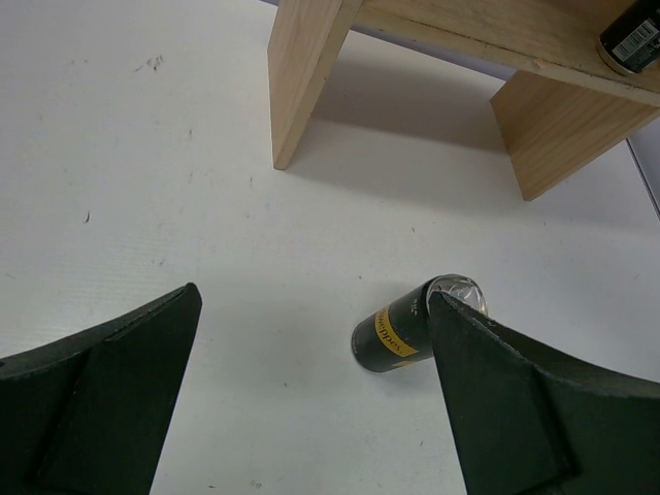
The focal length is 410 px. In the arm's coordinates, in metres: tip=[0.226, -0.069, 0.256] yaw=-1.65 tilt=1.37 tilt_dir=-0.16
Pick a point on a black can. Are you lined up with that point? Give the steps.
Black can: at (629, 45)
Going straight down, the gripper lands at: (220, 389)
Gap right in the picture ≈ 0.307 m
Gap up in the picture ≈ 0.295 m
Picture right, in the arm's axes = (cos(yaw), sin(yaw)) = (cos(-1.65), sin(-1.65)) = (-0.079, -0.997)
Picture up, in the arm's axes = (-sin(yaw), cos(yaw)) = (0.997, -0.079)
Move = gap right × picture right + gap up × picture up = 0.307 × (-0.079, -0.997) + 0.295 × (0.997, -0.079) = (0.270, -0.329) m
New position = tip + move = (0.226, -0.069) + (0.270, -0.329) = (0.496, -0.398) m
Length of the move = √(0.270² + (-0.329)²) = 0.426 m
Lined up (within 0.02 m)? 0.426 ≥ 0.02, so no
